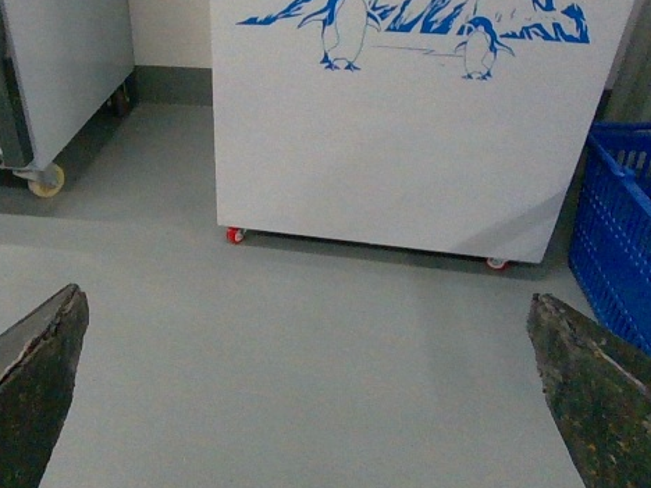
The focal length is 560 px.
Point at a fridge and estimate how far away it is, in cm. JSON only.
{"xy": [422, 7], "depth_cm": 67.5}
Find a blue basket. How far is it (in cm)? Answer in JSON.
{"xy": [636, 260], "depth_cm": 70.9}
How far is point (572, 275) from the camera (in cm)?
87.7
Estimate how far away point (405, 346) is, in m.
0.77
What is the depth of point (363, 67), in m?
0.72
